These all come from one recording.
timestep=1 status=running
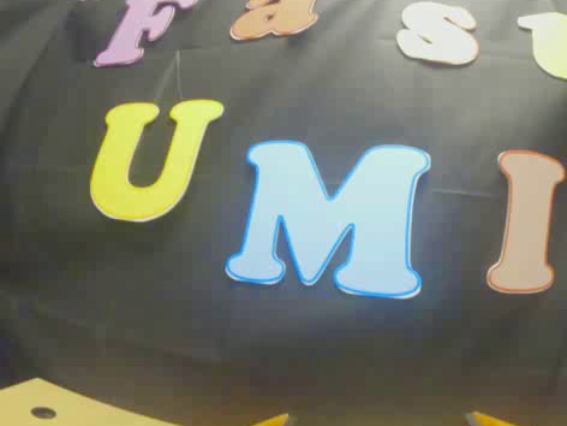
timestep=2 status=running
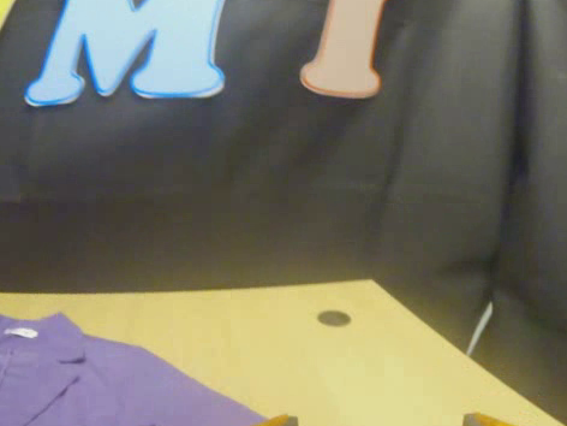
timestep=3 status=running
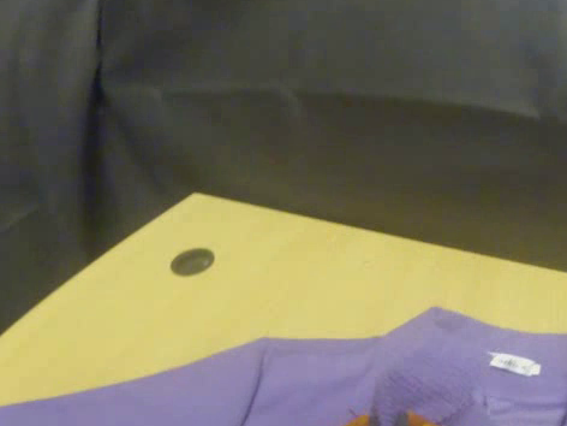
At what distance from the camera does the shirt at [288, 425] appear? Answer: ~23.0 centimeters.
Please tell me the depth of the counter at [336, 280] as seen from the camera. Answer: ~38.9 centimeters.
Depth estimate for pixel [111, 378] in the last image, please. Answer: ~30.2 centimeters.
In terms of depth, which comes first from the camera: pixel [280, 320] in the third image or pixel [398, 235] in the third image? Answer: Pixel [280, 320] in the third image.
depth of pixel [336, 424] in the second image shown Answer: ~30.6 centimeters.
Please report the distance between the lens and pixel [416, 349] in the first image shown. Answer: ~58.8 centimeters.
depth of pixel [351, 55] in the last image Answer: ~40.6 centimeters.
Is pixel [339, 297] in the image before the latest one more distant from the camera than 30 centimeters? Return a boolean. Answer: True
